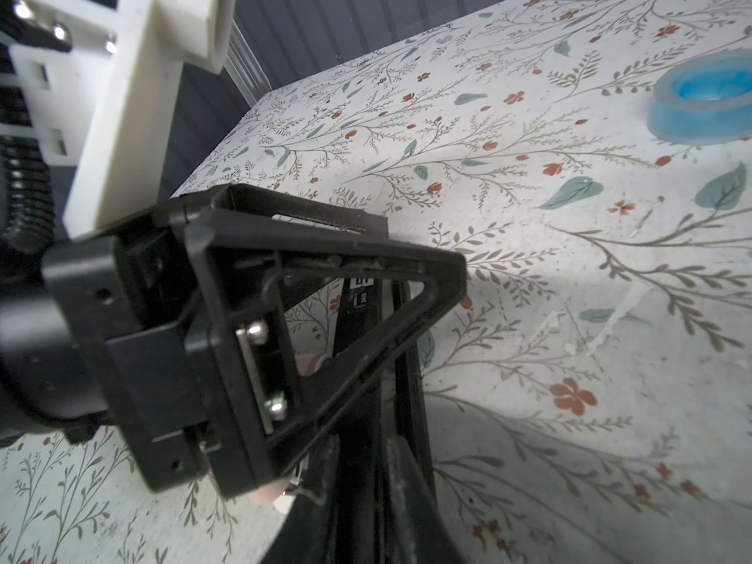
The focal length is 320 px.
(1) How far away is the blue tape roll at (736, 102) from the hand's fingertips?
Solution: 22.9cm
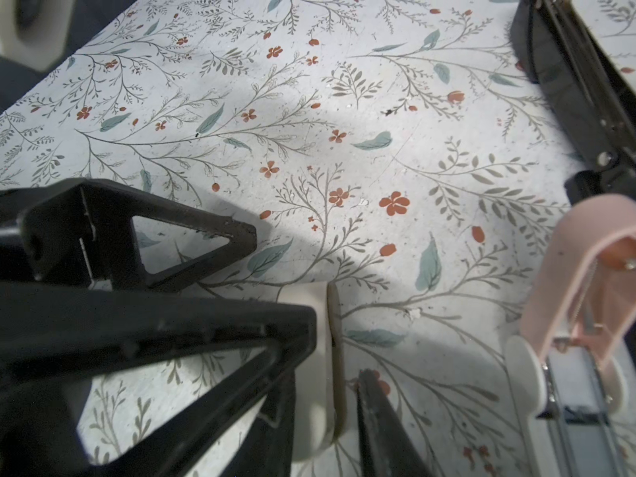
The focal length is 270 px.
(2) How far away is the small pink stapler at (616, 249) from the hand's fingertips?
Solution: 9.6cm
